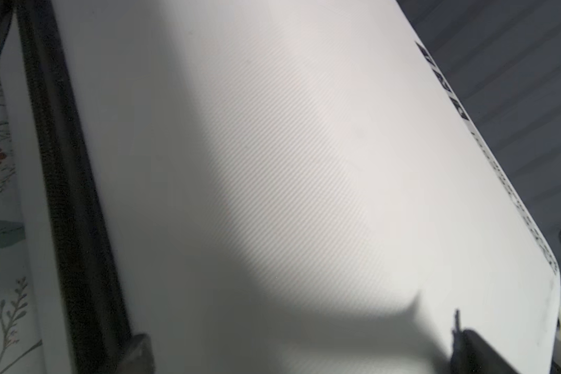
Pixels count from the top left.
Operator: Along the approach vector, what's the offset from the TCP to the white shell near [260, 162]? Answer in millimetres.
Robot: 20
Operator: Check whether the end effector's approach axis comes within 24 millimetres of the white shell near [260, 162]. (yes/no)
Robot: No.
